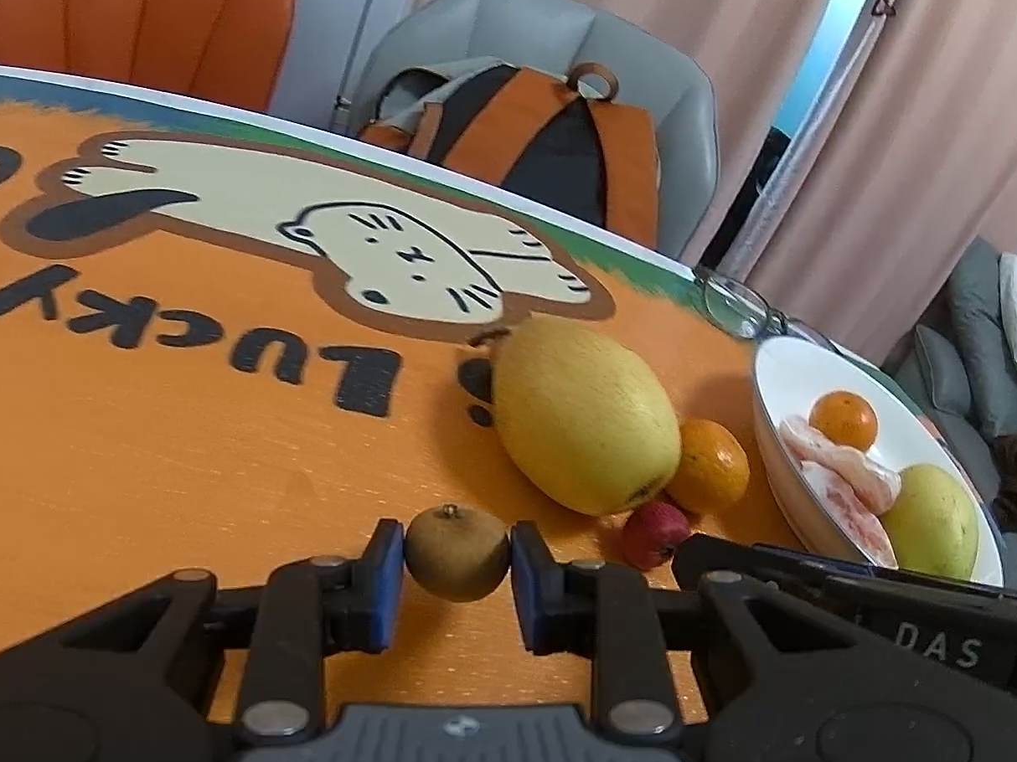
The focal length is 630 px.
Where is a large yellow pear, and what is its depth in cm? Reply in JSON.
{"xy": [583, 413], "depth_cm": 19.6}
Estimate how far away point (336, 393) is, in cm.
23.3
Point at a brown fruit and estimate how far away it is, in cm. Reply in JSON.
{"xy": [457, 553], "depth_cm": 13.7}
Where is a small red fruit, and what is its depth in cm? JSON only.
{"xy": [658, 526], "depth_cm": 20.8}
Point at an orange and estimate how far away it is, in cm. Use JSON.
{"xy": [709, 481], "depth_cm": 23.2}
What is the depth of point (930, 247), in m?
1.51
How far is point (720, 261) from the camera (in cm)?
167.5
